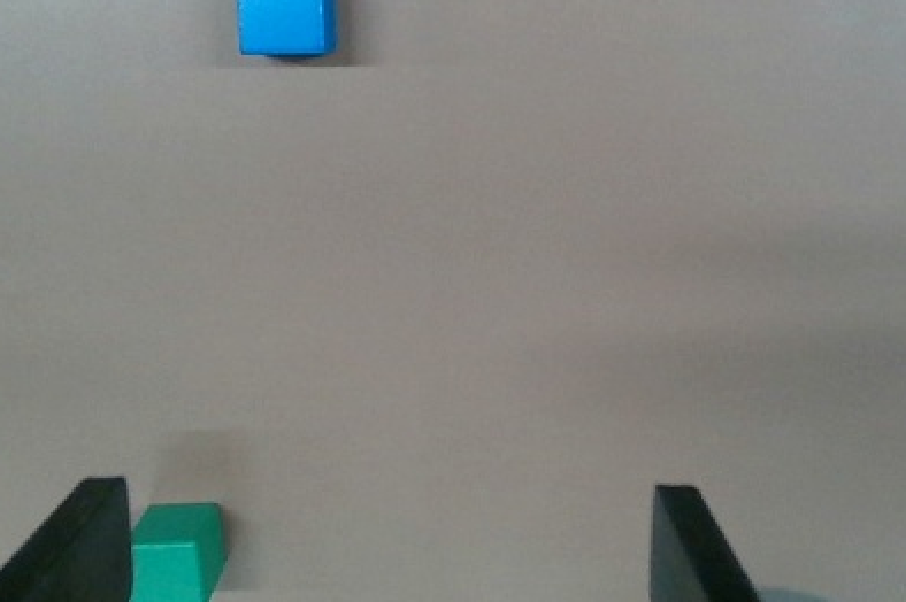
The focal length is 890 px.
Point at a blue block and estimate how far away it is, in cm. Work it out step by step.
Pixel: (286, 1)
Endpoints: (237, 11), (334, 11)
Span in pixels = 334 - 237 = 97 px
True span ≈ 5.5 cm
Distance = focal length · true span / span in pixels = 890 · 5.5 / 97 = 50.5 cm
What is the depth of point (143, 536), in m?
0.579
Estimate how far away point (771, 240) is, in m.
0.578
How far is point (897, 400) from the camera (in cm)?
59.7
